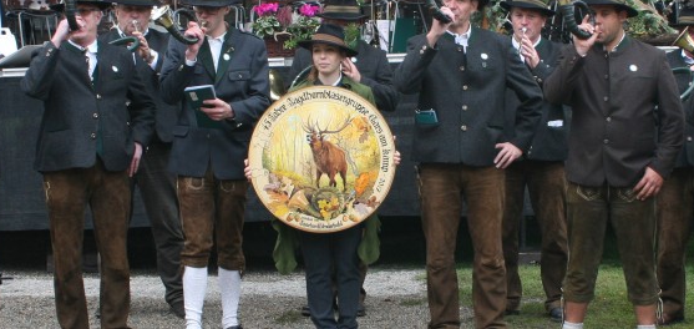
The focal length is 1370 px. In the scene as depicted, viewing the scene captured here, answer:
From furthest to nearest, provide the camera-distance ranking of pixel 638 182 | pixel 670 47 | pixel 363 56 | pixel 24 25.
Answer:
pixel 24 25 → pixel 670 47 → pixel 363 56 → pixel 638 182

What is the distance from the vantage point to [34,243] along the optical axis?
12256 mm

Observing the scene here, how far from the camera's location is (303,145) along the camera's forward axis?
7159mm

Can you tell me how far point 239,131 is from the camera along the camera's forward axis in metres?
7.39

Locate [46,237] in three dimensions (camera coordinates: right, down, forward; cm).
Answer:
(-247, 60, 1149)

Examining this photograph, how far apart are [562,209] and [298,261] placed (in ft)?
11.0

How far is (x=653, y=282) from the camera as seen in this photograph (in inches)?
277

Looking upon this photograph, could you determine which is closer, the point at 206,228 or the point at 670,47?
the point at 206,228

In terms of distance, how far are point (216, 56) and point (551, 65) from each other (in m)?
2.26

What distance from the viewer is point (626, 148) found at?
698 centimetres

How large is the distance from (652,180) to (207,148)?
7.71 feet

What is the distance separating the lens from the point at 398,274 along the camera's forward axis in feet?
34.4

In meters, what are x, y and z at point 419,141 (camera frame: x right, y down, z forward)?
(0.40, -0.13, 7.51)

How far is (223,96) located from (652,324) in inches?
101

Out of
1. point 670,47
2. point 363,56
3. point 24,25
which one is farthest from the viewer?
point 24,25

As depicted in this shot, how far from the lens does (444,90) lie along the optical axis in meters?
7.45

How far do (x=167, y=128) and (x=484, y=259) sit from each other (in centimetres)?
246

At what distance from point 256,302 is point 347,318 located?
195cm

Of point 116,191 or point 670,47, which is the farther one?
point 670,47

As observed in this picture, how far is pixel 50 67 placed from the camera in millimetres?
7179

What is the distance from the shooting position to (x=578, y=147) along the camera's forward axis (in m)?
7.13

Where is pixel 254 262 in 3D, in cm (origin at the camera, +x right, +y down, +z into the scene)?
(-75, 80, 1127)
